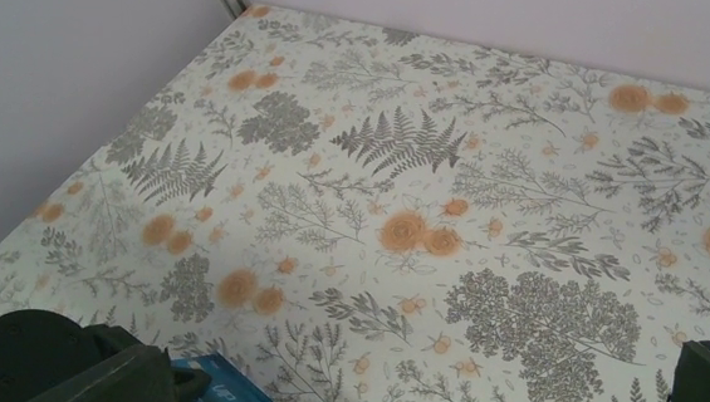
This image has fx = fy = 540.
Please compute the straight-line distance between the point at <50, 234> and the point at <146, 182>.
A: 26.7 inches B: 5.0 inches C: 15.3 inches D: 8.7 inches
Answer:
B: 5.0 inches
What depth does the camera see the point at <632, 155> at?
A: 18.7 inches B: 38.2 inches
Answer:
A: 18.7 inches
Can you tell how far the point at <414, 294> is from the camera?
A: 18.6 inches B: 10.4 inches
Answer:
A: 18.6 inches
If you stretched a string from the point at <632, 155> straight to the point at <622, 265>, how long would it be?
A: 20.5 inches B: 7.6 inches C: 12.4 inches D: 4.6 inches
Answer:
D: 4.6 inches
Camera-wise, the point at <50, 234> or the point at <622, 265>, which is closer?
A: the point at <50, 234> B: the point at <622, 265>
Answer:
B: the point at <622, 265>
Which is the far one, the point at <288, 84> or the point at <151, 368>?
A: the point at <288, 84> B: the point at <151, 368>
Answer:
A: the point at <288, 84>
